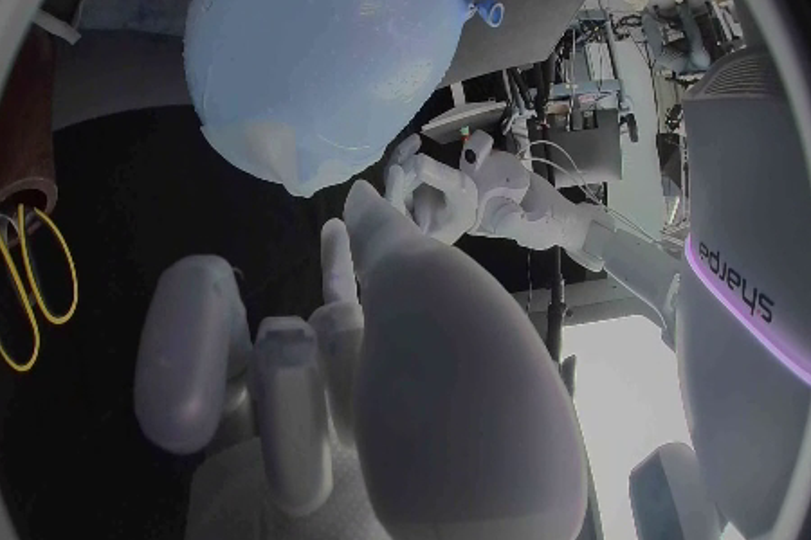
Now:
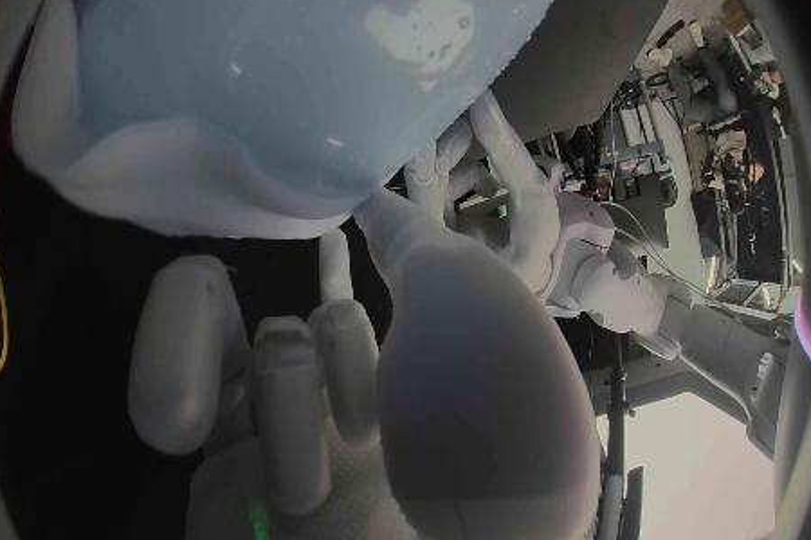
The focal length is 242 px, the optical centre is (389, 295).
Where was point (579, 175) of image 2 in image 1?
[530, 105]
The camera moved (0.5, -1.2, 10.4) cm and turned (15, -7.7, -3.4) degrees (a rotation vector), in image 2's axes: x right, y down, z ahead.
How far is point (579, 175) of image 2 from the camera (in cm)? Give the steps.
Match in image 1: (530, 105)
Lens distortion: too large to triangulate
Estimated depth ≈ 54.9 cm
